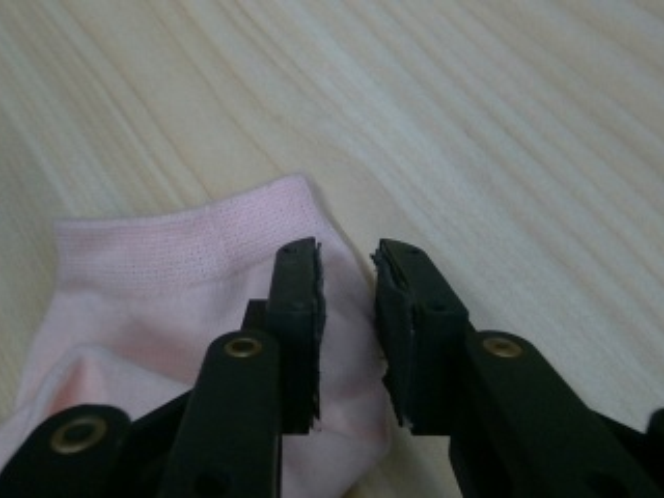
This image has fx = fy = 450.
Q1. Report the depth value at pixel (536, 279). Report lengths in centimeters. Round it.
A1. ~12 cm.

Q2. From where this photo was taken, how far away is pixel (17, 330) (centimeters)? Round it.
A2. ~12 cm.

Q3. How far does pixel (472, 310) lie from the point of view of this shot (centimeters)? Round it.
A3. ~11 cm.

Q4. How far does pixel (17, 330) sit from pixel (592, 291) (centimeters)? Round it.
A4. ~15 cm.

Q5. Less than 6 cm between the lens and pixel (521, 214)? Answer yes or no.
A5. No.

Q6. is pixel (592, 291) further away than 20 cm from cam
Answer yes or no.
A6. No.

